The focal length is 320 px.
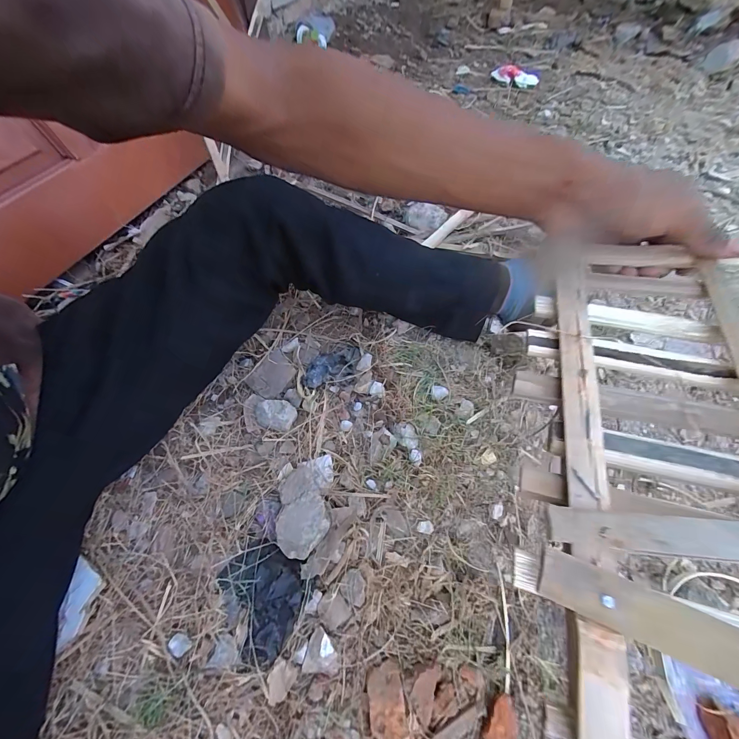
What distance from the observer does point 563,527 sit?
0.514 feet

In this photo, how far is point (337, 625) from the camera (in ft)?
1.162

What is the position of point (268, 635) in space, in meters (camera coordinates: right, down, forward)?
(-0.105, 0.275, 0.336)

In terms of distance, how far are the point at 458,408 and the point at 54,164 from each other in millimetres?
720

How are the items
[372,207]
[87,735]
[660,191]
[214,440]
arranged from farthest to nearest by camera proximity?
1. [372,207]
2. [214,440]
3. [87,735]
4. [660,191]

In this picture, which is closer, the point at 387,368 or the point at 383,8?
the point at 387,368

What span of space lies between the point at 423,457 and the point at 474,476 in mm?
74

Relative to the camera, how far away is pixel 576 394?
7.71 inches

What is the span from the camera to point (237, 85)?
19.8 centimetres

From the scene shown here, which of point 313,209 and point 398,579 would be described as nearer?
point 398,579

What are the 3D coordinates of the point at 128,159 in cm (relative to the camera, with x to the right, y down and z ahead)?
(-45.5, -39.7, 61.4)

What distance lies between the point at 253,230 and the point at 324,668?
1.613ft

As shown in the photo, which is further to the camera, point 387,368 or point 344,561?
point 387,368

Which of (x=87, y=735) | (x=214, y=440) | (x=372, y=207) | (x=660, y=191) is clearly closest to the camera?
(x=660, y=191)

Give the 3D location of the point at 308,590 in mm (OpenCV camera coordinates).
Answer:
(-68, 245, 359)

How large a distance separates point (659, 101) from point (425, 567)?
1.554m

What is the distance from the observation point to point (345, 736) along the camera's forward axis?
31.8cm

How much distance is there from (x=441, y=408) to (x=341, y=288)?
22.9 cm

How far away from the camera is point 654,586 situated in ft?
1.292

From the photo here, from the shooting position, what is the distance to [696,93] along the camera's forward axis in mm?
1133

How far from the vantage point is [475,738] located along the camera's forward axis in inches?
12.57

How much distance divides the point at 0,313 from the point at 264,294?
0.825 ft

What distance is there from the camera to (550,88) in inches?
43.96
